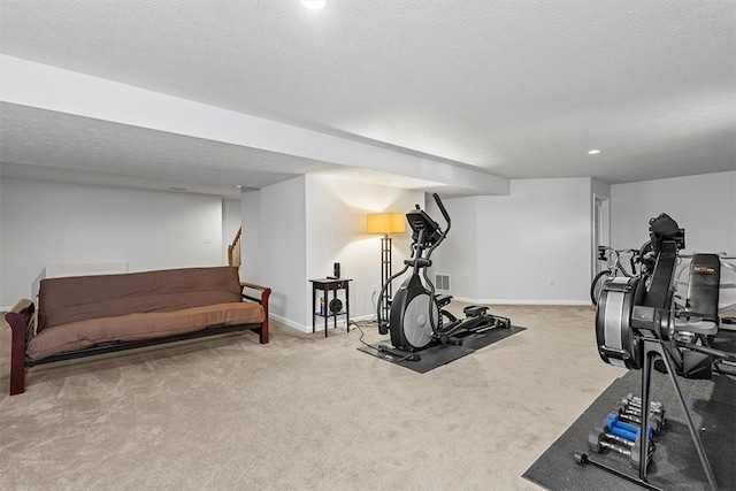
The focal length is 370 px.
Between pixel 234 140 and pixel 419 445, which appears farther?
pixel 234 140

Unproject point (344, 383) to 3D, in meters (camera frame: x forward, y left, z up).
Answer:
(3.02, 0.19, -1.14)

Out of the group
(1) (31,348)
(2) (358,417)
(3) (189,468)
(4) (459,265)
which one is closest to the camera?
(3) (189,468)

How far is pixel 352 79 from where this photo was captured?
2498 mm

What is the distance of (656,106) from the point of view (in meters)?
3.06

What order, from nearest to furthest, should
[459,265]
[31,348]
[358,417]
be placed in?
[358,417]
[31,348]
[459,265]

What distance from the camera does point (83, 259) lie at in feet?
21.2

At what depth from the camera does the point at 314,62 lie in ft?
7.44

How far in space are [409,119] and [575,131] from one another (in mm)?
1799

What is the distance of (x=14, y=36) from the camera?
1.98 meters

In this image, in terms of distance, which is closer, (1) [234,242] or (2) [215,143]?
(2) [215,143]

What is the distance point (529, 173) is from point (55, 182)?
26.0ft

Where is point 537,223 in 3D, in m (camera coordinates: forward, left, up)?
(6.59, -3.05, 0.39)

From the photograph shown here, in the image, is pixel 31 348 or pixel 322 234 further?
pixel 322 234

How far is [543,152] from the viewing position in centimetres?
458

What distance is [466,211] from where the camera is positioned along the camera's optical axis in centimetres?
698

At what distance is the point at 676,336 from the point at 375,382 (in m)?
2.09

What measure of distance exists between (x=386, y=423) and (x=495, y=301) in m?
4.85

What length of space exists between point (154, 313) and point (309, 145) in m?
2.32

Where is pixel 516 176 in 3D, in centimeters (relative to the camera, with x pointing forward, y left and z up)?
(628, -255, 118)

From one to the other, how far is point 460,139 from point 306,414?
3104 millimetres

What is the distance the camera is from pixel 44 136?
2.87 m

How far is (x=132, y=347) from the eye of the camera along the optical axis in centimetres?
342
